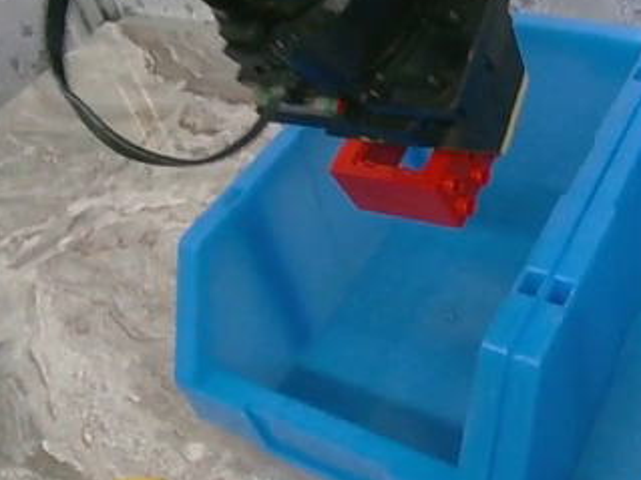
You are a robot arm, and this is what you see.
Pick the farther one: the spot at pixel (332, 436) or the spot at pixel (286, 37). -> The spot at pixel (332, 436).
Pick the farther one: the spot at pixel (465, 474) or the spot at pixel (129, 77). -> The spot at pixel (129, 77).
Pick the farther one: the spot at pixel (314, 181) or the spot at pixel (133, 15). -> The spot at pixel (133, 15).
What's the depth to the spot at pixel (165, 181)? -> 55.8 cm.
